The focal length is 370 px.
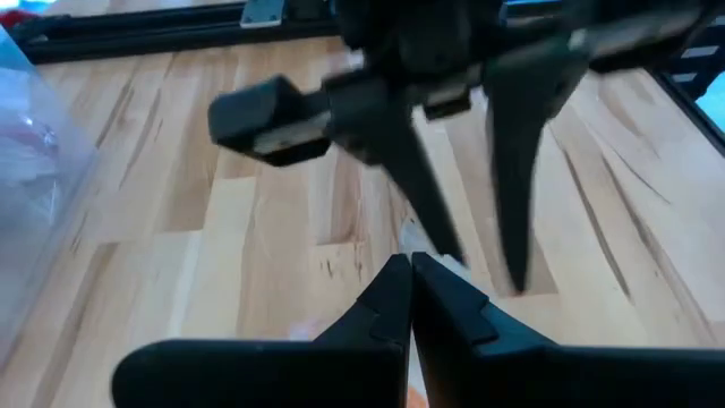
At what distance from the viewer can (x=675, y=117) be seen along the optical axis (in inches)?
13.49

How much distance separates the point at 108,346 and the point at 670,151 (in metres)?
0.474

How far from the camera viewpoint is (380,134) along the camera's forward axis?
0.131 meters

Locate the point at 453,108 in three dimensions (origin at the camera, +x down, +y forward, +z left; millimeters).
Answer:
(-42, 154, -37)

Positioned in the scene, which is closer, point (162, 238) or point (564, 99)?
point (564, 99)

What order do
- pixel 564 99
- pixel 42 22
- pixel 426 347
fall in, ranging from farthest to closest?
pixel 42 22
pixel 564 99
pixel 426 347

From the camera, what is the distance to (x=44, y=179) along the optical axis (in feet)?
0.996

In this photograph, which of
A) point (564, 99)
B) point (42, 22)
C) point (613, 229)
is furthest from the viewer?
point (42, 22)

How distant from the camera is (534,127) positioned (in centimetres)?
12.3

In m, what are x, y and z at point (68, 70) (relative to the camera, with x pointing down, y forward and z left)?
(-0.169, 0.446, 0.366)

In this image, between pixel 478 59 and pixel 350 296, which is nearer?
pixel 478 59

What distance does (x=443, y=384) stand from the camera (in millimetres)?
70

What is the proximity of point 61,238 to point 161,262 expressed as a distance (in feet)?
0.320

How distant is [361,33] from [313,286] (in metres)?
0.182

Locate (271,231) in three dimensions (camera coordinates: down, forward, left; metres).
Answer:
(0.019, 0.296, 0.076)

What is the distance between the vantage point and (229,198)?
31.7cm

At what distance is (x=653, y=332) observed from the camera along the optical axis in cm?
23.4

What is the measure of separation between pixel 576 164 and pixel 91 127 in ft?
1.573

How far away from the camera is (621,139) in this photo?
0.331 metres

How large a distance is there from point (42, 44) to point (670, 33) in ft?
2.038

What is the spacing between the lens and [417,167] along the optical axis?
0.445 ft

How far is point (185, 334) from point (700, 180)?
41.9 cm

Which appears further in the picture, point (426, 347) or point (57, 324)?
point (57, 324)
